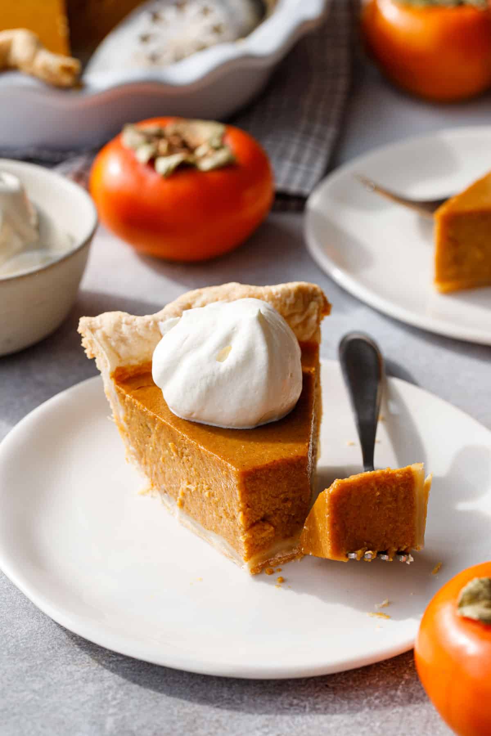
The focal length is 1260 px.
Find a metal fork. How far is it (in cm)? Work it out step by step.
Position in the image: (365, 405)
Opposite edges: (356, 332), (383, 559)
Span in pixels = √((383 − 356)² + (559 − 332)²) = 229 px
Physical span ≈ 9.0 cm
Depth = focal length × physical span / span in pixels = 1260 × 9.0 / 229 = 49.5 cm
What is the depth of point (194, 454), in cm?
42.9
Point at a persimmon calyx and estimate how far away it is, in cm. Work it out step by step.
Position in the image: (179, 145)
Opposite edges: (121, 140), (230, 149)
Span in pixels = √((230 − 121)² + (149 − 140)²) = 109 px
Physical span ≈ 5.1 cm
Depth = focal length × physical span / span in pixels = 1260 × 5.1 / 109 = 59.0 cm
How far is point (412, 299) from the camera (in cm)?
57.4
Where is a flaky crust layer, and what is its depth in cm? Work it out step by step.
Position in the image: (146, 332)
Opposite edges: (82, 341), (323, 297)
Span in pixels = √((323 − 82)² + (341 − 297)²) = 245 px
Physical span ≈ 8.9 cm
Depth = focal length × physical span / span in pixels = 1260 × 8.9 / 245 = 45.8 cm
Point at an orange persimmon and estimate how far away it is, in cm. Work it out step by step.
Position in the image: (183, 198)
Opposite edges: (93, 198), (271, 198)
Span in pixels = 271 − 93 = 178 px
Physical span ≈ 8.3 cm
Depth = focal length × physical span / span in pixels = 1260 × 8.3 / 178 = 58.8 cm
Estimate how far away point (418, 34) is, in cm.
71.3
